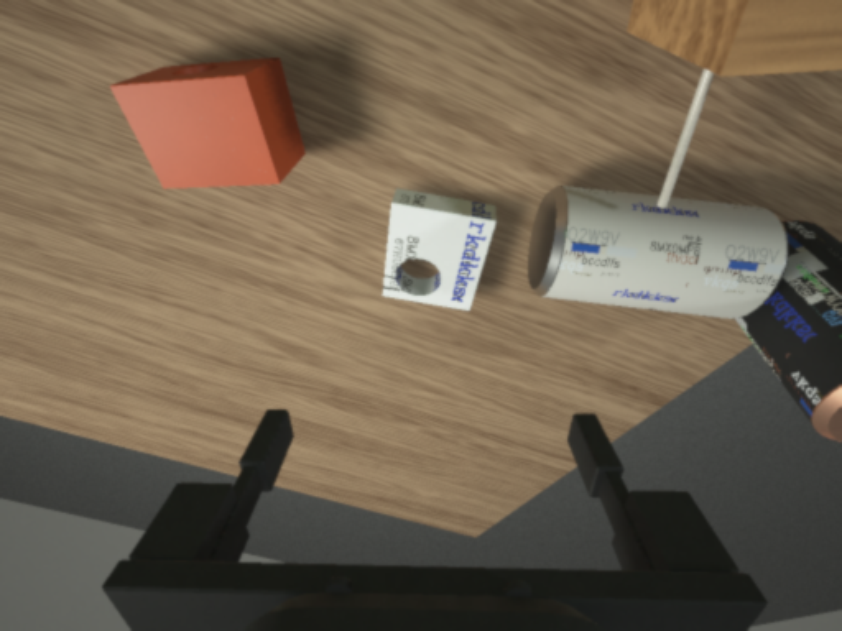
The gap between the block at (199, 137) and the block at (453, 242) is 6.1 centimeters.
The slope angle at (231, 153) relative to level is 0 deg.
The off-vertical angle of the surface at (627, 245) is 55 deg.
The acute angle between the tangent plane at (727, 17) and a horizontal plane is 90 deg.
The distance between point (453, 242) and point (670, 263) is 12.3 centimeters.
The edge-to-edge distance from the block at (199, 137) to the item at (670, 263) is 15.2 centimeters.
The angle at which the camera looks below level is 48 deg.
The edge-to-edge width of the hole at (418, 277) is 3.3 centimeters.
